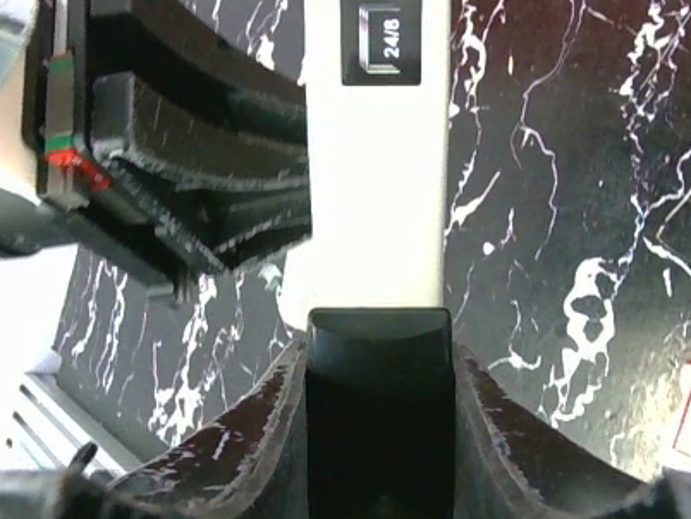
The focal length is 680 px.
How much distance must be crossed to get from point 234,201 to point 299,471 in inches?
6.19

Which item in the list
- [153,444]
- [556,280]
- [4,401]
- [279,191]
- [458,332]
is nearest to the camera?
[279,191]

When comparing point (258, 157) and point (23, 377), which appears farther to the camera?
point (23, 377)

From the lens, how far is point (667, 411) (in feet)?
0.840

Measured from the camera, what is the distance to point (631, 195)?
283 mm

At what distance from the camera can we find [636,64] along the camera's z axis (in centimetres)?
29.2

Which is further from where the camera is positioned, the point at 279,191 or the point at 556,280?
the point at 556,280

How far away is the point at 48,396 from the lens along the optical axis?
0.672 m

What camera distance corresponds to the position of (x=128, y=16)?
0.604 feet

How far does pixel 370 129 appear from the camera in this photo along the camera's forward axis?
0.411ft

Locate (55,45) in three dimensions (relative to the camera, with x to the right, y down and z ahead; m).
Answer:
(-0.077, -0.057, 0.185)

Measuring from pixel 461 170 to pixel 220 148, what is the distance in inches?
7.14

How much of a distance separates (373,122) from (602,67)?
22.0 cm

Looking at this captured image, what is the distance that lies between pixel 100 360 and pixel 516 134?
43.7 cm

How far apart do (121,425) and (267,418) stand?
50.9 centimetres

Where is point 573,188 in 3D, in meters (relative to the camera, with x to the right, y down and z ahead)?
(0.105, -0.033, 0.304)

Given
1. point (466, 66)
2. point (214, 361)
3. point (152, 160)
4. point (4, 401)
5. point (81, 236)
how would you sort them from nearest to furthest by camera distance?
point (152, 160) < point (81, 236) < point (466, 66) < point (214, 361) < point (4, 401)

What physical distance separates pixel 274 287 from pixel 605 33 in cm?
25.3

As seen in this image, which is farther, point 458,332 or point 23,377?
point 23,377

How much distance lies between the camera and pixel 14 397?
726 millimetres

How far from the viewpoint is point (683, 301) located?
0.259 meters

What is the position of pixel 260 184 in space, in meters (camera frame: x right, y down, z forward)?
(-0.026, -0.023, 0.210)

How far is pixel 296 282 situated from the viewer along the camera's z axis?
1.157 feet
